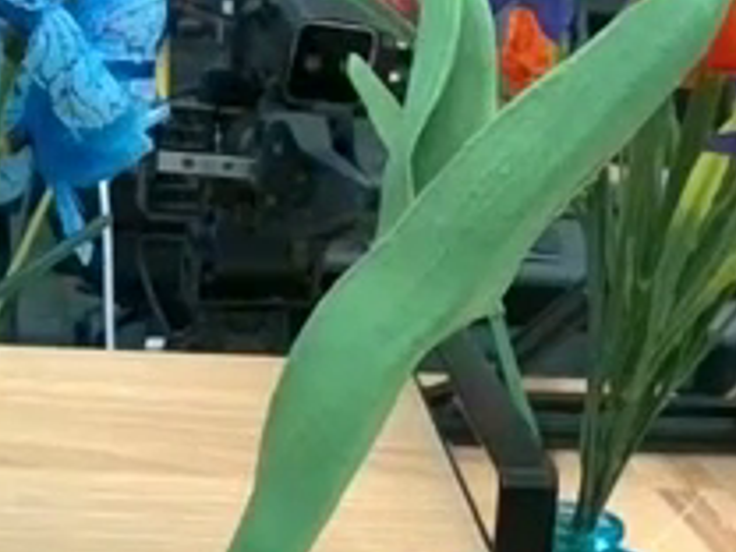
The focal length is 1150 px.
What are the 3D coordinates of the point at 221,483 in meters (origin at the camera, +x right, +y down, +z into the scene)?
(-0.037, 0.051, 0.279)

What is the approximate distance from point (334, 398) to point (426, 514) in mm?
128

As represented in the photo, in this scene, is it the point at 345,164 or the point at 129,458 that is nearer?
the point at 129,458

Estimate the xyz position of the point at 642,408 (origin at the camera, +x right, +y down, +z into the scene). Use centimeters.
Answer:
(9.0, 4.4, 38.0)

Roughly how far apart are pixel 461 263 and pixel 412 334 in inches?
0.43

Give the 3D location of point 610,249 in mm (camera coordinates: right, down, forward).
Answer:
(74, -7, 362)

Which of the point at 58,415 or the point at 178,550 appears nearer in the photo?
the point at 178,550

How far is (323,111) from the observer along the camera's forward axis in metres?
0.630

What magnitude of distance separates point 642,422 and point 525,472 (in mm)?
185

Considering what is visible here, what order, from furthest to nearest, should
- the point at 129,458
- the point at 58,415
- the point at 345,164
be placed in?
the point at 345,164, the point at 58,415, the point at 129,458

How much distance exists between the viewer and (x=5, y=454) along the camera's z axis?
0.285m

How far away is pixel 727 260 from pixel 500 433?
145 mm

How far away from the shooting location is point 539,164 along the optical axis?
14.1cm

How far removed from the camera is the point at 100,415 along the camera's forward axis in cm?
32.0

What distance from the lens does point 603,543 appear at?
0.398m

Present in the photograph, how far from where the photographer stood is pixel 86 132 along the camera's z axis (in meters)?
0.153

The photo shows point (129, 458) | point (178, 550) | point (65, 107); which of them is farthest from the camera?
point (129, 458)

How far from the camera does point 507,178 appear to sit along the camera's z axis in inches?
5.59

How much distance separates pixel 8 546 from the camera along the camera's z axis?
0.765 feet

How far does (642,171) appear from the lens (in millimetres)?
356

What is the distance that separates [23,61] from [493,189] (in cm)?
6.0

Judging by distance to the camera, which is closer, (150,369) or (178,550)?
(178,550)

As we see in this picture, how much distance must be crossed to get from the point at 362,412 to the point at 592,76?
50 millimetres
